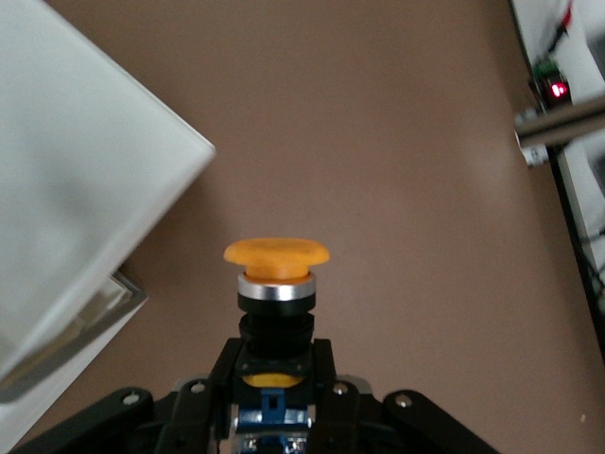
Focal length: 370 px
The point at (358,373) — depth? -> 51.2 centimetres
Is the point at (439,192) set back farther from the camera than the button seen at (276,256)? (yes/no) -> yes
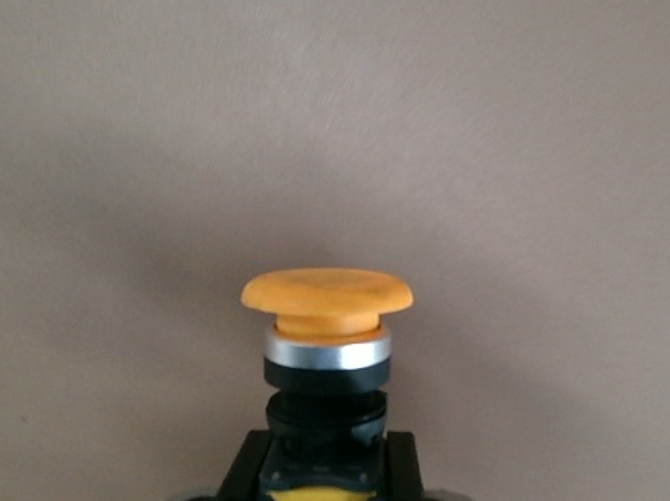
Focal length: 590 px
The button seen at (325,326) — depth? -> 13.8 centimetres
Is the point at (430,342) set back farther from the camera than the point at (360,434)? (yes/no) -> yes
